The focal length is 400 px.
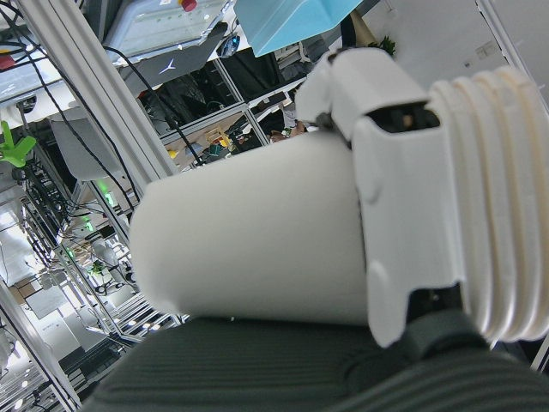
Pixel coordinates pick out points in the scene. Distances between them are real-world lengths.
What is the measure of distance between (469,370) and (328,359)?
33 mm

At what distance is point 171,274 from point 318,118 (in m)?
0.062

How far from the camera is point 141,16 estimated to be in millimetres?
742

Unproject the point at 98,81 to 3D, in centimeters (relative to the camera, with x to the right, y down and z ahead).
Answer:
(-23.6, -17.0, 52.8)

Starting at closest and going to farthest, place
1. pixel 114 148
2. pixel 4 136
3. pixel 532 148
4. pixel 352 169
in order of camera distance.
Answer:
pixel 532 148 < pixel 352 169 < pixel 114 148 < pixel 4 136

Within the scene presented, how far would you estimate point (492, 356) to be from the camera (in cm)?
7.5

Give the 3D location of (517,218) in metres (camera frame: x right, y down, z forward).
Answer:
(0.049, 0.002, 0.080)

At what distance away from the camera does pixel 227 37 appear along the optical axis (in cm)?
116.0

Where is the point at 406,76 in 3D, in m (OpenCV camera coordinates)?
(0.030, -0.030, 0.092)

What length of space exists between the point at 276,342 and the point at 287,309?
0.011 m

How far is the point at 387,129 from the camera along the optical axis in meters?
0.081

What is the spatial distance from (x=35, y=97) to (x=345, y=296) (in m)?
1.052

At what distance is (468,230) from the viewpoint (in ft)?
0.263

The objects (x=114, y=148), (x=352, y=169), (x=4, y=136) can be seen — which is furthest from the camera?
(x=4, y=136)

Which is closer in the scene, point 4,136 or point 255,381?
point 255,381

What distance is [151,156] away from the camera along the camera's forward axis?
0.550 metres

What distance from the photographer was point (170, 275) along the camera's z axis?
0.118 metres

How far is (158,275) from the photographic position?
0.120 meters

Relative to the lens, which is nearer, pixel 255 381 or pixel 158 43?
pixel 255 381

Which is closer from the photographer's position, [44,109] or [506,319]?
[506,319]

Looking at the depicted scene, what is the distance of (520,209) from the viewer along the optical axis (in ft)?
0.262

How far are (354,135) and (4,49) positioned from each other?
2.654ft
